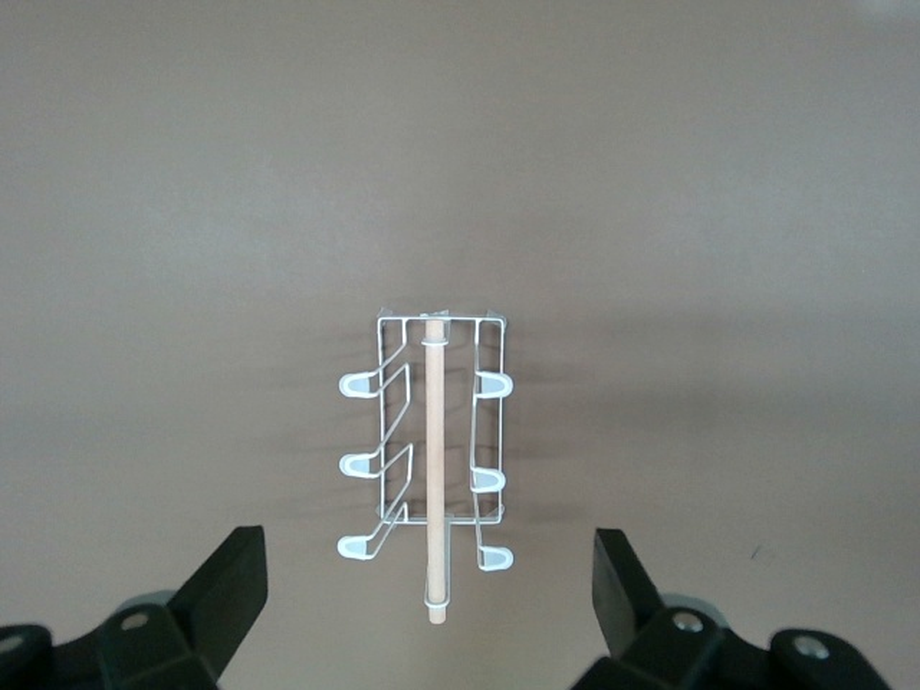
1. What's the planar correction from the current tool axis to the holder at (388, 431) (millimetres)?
69 to the left / 58 down
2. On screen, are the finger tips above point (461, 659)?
yes
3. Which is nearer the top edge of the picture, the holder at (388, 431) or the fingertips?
the holder at (388, 431)
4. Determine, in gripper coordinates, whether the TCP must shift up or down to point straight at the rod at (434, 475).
down
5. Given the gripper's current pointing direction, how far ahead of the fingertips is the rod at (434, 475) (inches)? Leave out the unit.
10.5
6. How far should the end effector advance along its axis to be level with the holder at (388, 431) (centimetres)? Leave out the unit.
41.4
